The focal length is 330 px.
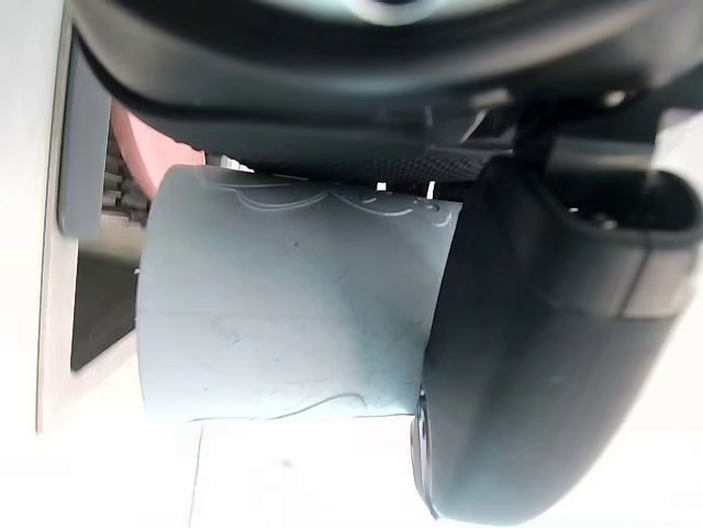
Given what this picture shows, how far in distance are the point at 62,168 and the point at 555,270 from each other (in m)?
0.21

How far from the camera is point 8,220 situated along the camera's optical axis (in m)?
0.13

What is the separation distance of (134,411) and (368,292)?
0.36 meters

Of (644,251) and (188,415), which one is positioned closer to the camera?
(644,251)

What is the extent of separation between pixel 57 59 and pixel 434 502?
21.4 cm

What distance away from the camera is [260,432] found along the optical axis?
69.5 cm

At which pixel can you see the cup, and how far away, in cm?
(287, 309), 7.0 cm

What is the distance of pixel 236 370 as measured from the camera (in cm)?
7.0

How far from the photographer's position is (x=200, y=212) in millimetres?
71

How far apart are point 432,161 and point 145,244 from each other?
6.1cm

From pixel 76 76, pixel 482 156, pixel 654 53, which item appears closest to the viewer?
pixel 654 53

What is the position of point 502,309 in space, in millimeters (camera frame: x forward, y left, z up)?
(51, -21, -5)

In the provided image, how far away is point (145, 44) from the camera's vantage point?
45mm

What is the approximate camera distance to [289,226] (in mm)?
74

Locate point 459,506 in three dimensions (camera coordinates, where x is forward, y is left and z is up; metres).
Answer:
(0.071, -0.020, -0.049)

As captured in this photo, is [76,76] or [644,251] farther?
[76,76]

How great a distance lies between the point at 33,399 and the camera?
16.3 cm

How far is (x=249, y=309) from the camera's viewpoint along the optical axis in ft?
0.23
